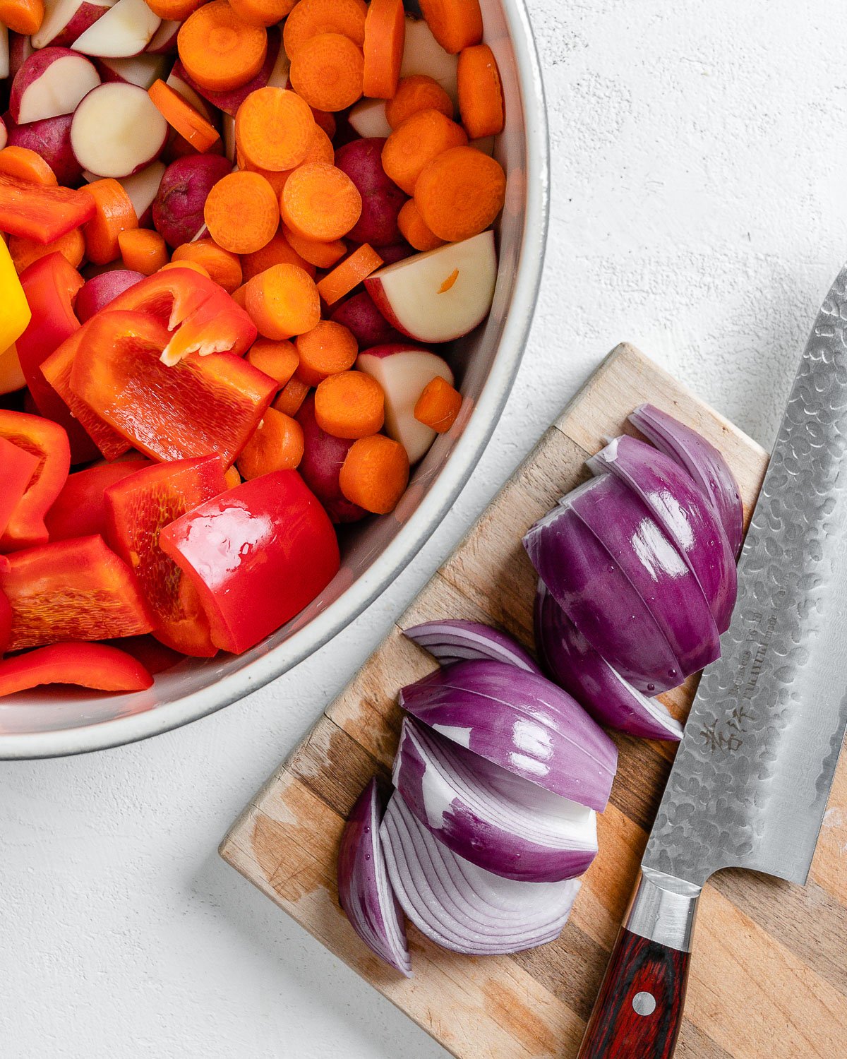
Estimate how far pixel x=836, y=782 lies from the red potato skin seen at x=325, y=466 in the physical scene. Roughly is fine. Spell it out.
twenty-one centimetres
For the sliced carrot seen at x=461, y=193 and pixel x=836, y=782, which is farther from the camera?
pixel x=836, y=782
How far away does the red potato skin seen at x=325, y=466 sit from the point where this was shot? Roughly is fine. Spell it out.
forty centimetres
